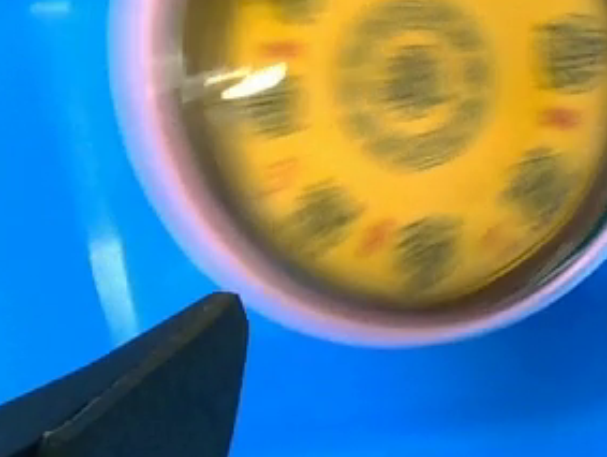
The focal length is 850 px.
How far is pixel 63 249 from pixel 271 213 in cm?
13.1

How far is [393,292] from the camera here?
286mm

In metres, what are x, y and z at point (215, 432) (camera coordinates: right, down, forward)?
(-0.013, 0.031, 0.136)

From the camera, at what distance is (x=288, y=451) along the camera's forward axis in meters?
0.372

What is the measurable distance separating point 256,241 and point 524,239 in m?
0.094

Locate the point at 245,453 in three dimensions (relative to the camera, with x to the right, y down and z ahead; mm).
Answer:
(-24, 98, 385)

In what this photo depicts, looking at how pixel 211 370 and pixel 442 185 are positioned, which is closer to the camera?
pixel 211 370

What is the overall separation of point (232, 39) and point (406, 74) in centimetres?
6.3

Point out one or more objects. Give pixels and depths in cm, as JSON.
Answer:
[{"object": "yellow-gold plate", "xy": [400, 84], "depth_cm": 28.0}, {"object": "pink plate", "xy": [213, 209], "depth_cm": 30.8}]

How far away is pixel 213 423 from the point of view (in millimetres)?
136

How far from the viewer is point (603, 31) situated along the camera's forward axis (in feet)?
0.802

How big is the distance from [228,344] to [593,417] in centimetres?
19.8

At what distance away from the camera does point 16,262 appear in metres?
0.374

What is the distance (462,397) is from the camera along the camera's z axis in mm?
327

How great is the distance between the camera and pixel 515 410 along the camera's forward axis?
314 mm

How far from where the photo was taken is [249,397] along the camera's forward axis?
0.382 metres

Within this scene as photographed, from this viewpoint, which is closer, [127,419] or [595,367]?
[127,419]
